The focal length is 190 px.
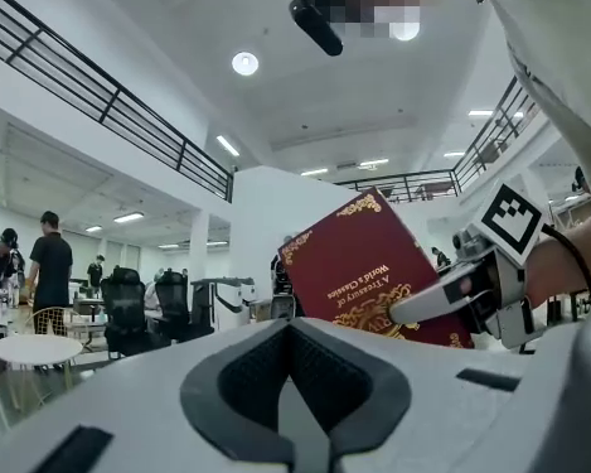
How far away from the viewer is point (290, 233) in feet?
11.951

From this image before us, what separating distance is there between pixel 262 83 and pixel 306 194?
3.521 m

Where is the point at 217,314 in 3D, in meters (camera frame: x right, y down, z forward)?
(-1.073, 1.102, 2.438)

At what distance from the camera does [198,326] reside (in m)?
2.196

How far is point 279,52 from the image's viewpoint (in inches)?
134.66

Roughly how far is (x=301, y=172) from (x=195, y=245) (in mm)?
6463

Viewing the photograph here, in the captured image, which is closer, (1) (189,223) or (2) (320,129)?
(1) (189,223)

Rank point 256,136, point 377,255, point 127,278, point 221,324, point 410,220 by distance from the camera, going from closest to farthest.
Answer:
point 377,255 → point 127,278 → point 221,324 → point 410,220 → point 256,136

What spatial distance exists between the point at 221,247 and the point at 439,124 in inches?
352.56

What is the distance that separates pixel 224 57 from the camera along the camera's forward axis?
3.208 m

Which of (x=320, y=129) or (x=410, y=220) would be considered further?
(x=320, y=129)

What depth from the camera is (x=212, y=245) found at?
21.007 feet

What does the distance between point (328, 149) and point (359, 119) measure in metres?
1.753

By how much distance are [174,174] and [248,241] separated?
6.330ft

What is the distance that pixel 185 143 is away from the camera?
3090 mm

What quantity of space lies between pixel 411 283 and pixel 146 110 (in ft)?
12.400

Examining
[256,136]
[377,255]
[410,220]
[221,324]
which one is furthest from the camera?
[256,136]

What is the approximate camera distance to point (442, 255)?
4.353 m

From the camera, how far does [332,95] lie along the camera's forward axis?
15.609 feet

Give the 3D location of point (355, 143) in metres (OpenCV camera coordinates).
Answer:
(2.350, -3.540, 6.681)

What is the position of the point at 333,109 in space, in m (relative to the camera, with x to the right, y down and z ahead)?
(1.239, -3.989, 5.255)

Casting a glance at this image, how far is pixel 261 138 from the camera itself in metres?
6.003

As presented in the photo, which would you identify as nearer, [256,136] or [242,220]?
[242,220]
